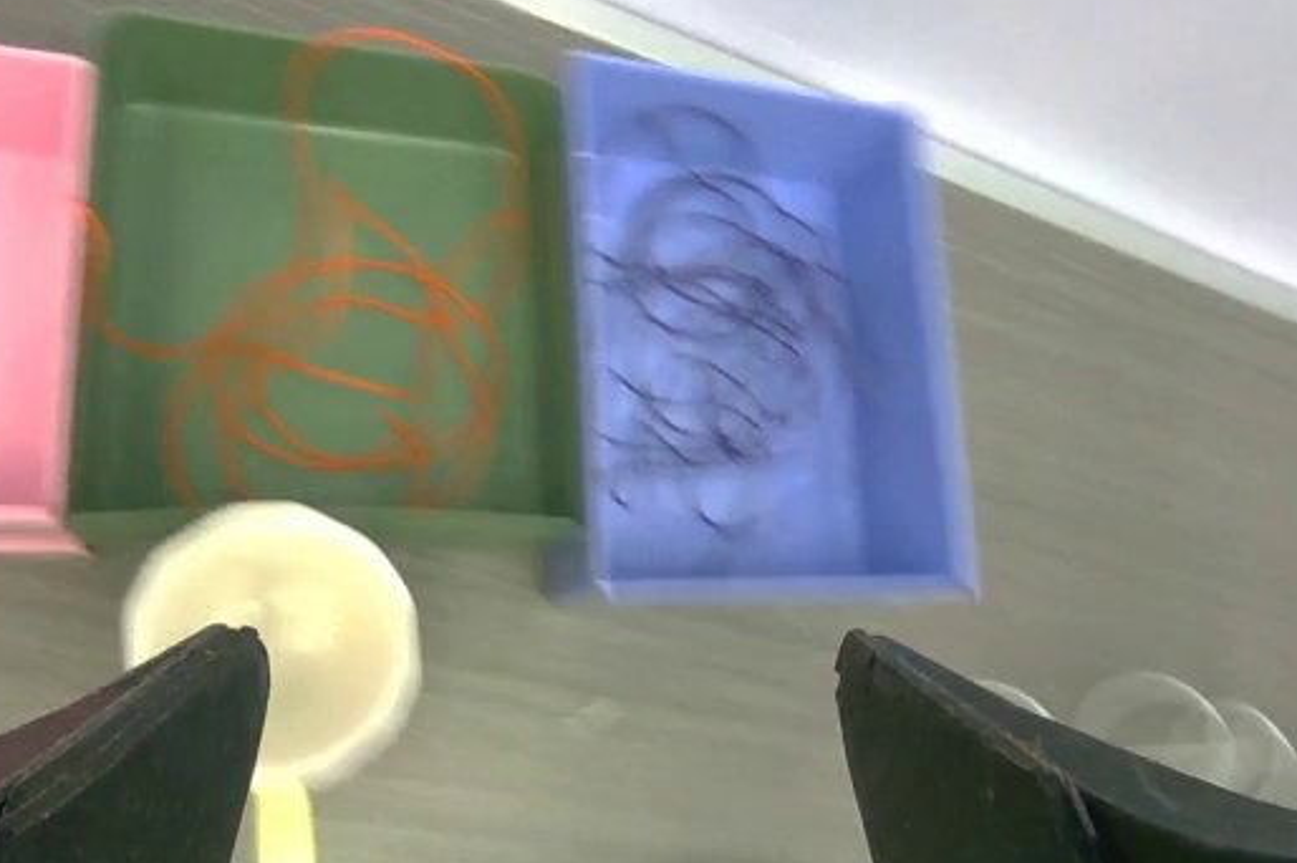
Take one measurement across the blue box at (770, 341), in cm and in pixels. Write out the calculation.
True span ≈ 22.3 cm
Opposite edges: (758, 85), (783, 595)
Span in the image = sqrt((783 - 758)^2 + (595 - 85)^2) = 511 px
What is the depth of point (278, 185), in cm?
42.9
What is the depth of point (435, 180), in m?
0.45
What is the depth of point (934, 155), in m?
0.56
